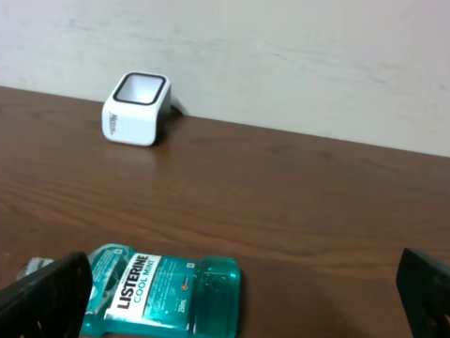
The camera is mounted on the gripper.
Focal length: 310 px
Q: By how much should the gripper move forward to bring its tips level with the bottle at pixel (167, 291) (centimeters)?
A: Still 9.7 centimeters.
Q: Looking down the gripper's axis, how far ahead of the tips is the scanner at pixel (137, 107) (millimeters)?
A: That'd be 385 millimeters.
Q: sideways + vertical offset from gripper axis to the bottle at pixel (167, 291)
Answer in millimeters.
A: To line the gripper up with the bottle at pixel (167, 291) in its own frame, it should move 54 millimeters to the left and 108 millimeters down.
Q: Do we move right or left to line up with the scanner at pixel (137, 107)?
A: Left!
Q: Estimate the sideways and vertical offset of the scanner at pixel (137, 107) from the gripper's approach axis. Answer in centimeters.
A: Move the gripper 15.7 centimeters to the left and 3.7 centimeters down.
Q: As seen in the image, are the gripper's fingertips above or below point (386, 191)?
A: In the image, the gripper's fingertips are below point (386, 191).
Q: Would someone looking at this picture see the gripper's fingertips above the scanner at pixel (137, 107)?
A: No.
